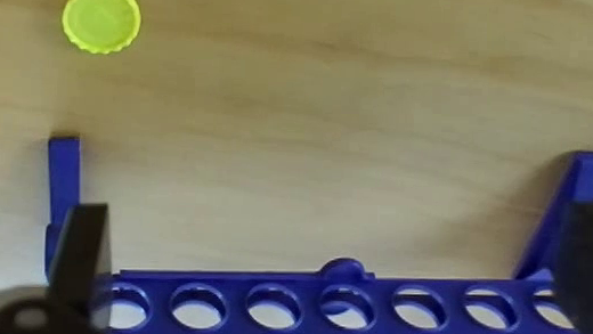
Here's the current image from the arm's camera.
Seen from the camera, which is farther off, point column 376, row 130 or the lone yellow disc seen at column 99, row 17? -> point column 376, row 130
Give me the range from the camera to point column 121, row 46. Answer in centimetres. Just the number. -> 34.8
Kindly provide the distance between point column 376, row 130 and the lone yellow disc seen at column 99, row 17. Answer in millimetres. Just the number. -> 148
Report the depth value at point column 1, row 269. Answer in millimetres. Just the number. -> 442
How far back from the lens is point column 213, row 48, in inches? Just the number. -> 14.4
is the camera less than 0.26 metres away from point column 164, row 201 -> Nope
